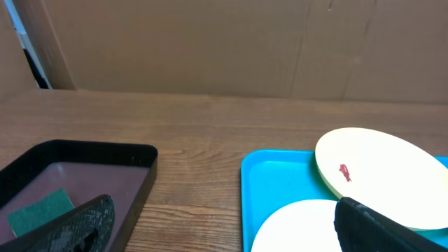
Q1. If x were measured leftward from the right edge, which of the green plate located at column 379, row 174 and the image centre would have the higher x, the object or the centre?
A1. The centre.

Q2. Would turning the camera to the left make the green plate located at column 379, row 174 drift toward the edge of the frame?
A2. Yes.

